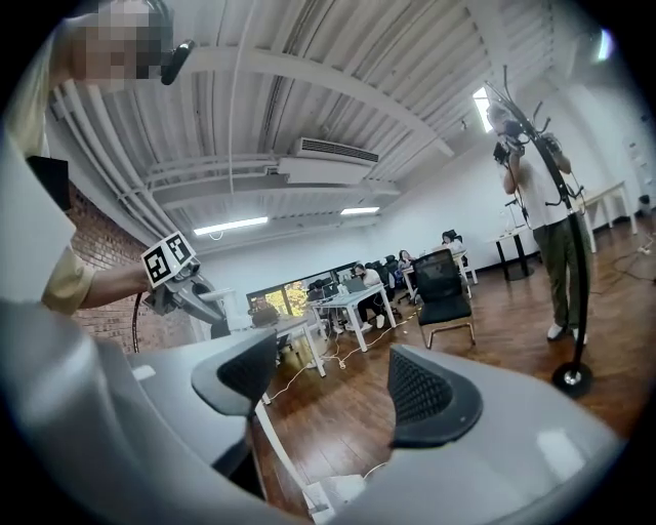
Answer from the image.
From the look of it, the surface at (x=420, y=167) is 319 cm from the camera.
The picture puts the surface at (x=299, y=125) at a depth of 155 cm.
Between the surface at (x=403, y=169) and the surface at (x=434, y=263), the one that comes first in depth is the surface at (x=434, y=263).
